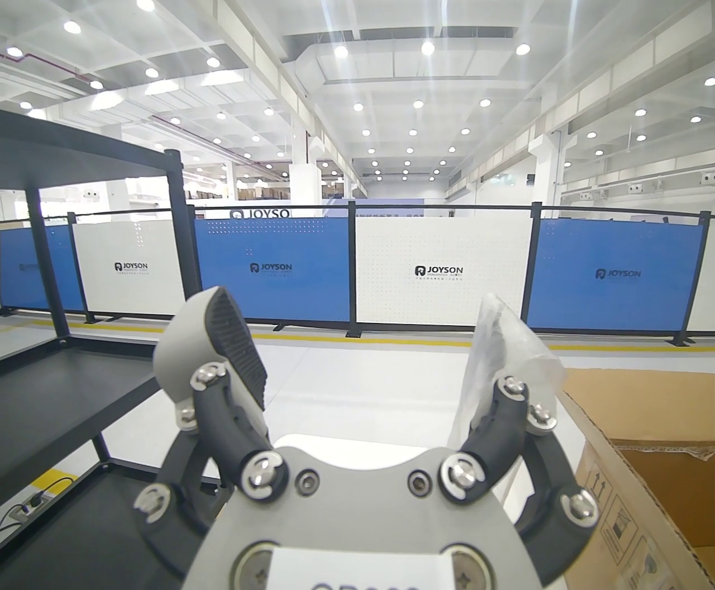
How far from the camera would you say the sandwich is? There isn't a sandwich in this view.
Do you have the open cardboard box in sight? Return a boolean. true
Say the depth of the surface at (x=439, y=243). 2.2 m, roughly.
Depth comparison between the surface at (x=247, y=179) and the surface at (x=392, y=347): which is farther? Farther: the surface at (x=247, y=179)
